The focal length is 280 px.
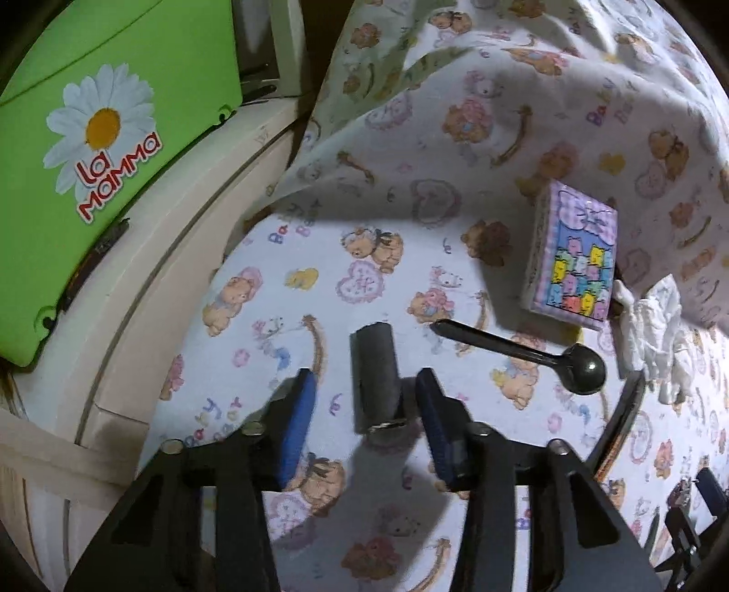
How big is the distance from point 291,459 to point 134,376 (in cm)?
19.8

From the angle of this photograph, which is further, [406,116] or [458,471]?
[406,116]

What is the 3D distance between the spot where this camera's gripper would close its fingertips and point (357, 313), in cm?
3.3

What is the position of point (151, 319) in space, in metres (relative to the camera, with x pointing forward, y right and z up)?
(0.184, -0.175, -0.013)

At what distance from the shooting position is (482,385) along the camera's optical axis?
123 mm

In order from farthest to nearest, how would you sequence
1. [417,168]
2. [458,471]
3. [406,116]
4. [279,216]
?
[279,216]
[417,168]
[406,116]
[458,471]

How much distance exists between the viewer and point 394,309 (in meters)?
0.146

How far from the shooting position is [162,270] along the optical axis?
0.615ft

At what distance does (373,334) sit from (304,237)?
81mm

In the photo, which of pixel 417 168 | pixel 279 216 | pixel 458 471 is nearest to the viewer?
pixel 458 471

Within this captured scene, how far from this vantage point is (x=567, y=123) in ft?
0.289

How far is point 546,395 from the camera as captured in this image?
0.384ft

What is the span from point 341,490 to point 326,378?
0.053 metres

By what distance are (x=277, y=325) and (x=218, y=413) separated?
0.056 meters

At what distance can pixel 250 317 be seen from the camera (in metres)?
0.145

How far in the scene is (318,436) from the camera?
0.114 m

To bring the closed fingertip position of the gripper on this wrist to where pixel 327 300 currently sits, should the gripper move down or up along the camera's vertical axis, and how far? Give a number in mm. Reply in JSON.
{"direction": "up", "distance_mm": 36}

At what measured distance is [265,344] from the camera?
13.7cm

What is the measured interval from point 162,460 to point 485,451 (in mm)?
89

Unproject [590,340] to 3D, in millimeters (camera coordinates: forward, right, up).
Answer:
(130, 140, -22)

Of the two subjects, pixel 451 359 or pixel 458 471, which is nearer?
pixel 458 471

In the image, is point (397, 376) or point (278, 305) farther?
point (278, 305)

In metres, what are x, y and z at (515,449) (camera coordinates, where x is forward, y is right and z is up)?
(0.066, 0.045, -0.043)

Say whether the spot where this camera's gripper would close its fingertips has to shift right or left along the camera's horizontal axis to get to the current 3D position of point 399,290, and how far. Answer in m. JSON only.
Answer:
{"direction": "right", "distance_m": 0.020}

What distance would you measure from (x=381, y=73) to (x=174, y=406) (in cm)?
30.7

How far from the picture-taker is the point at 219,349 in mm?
136

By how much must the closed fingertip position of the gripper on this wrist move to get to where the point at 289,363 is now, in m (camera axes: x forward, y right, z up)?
(0.001, -0.036, 0.006)
